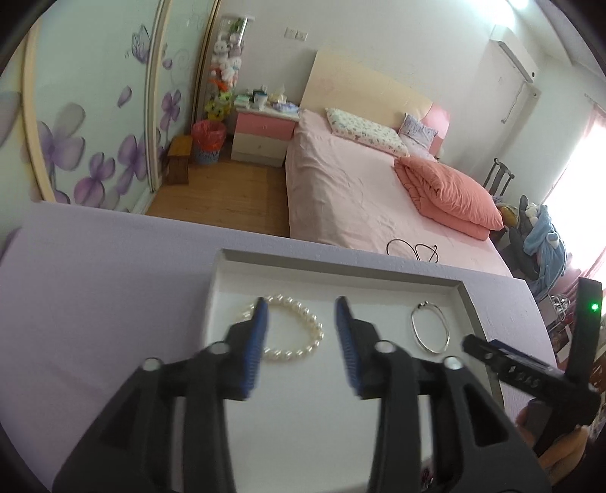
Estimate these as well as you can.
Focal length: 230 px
Between point column 231, row 387 and point column 374, row 78, which is further from where the shot was taken? Point column 374, row 78, by depth.
What is the range offset of point column 355, row 112 behind point column 322, row 285? It's 152.0 centimetres farther away.
How far does the camera sit from point column 188, row 244? Looks like 23.0 centimetres.
What's the camera's distance to point column 349, row 81? It's 155.2 centimetres away.
Give me the depth of point column 458, row 326. 26.2 centimetres, roughly.
Any idea how far point column 355, row 112 is from point column 374, row 78? Best guess: 37.9 centimetres.
